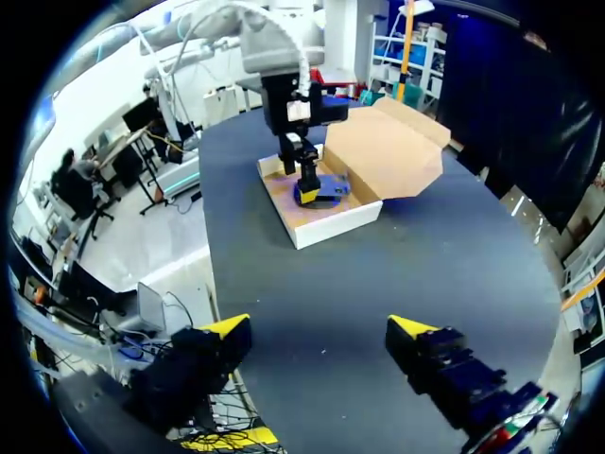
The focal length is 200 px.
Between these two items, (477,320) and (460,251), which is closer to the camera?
(477,320)

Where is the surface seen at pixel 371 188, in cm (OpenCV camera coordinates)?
(8.7, -8.5, 29.8)

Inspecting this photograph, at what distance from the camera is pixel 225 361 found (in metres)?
0.069

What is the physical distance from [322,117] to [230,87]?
2896 millimetres

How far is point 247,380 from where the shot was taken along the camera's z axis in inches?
7.08

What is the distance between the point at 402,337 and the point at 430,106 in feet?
10.830

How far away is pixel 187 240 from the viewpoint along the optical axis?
121.5 cm

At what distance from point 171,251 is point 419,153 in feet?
5.012

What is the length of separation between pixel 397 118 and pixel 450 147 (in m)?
2.653

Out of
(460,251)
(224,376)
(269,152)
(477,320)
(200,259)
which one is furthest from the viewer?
(200,259)

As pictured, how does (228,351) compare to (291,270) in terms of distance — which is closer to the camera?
(228,351)

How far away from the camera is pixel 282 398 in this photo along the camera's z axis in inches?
6.69

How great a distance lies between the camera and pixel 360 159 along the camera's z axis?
32.1 cm

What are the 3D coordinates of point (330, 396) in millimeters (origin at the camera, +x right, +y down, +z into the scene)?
(16, 172, 172)

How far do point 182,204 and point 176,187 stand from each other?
6.69 inches

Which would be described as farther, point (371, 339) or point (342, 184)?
point (342, 184)

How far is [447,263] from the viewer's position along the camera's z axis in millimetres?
269

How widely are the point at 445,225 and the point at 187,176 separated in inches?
70.54

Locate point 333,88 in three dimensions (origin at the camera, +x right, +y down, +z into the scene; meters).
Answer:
(0.129, -1.171, 1.168)

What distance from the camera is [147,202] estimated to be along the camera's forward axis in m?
1.493

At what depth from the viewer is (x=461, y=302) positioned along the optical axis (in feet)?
0.755

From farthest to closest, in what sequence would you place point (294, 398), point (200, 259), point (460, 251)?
point (200, 259) → point (460, 251) → point (294, 398)

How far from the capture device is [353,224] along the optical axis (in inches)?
11.70
